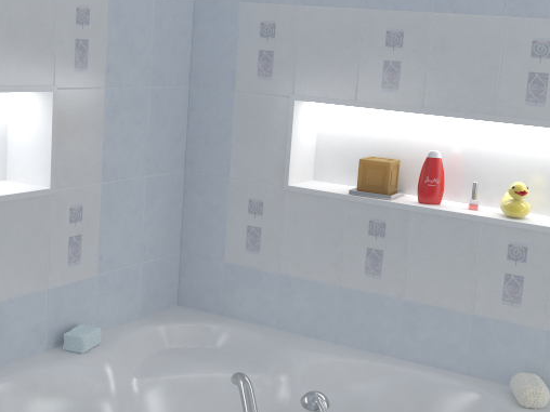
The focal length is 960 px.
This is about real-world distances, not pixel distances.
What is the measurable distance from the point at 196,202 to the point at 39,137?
2.71ft

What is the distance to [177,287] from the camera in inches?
153

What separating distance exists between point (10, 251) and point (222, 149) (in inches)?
39.0

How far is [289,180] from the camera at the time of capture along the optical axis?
3.57 metres

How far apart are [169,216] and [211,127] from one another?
39 centimetres

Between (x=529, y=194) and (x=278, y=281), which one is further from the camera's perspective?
(x=278, y=281)

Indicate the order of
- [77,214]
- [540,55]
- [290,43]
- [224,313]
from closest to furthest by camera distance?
[540,55], [77,214], [290,43], [224,313]

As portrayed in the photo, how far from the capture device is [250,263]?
3.70 metres

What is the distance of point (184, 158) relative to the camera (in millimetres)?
3788

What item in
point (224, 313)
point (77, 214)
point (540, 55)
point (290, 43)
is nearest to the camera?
point (540, 55)

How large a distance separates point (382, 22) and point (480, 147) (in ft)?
1.84

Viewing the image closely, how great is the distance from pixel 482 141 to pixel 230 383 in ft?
4.05

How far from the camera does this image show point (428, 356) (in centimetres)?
337

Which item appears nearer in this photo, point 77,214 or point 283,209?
point 77,214

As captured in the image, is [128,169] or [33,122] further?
[128,169]

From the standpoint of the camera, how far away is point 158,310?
3788mm

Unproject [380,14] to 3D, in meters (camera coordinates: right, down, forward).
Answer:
(0.36, -0.66, 3.31)

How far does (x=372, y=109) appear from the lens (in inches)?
141

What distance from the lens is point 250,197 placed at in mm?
3663

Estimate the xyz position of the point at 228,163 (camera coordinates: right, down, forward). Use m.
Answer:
(-0.18, -0.16, 3.69)

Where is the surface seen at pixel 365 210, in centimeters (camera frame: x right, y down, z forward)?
(32, 2, 343)

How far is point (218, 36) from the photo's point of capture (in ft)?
12.0

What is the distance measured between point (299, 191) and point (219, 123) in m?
0.43
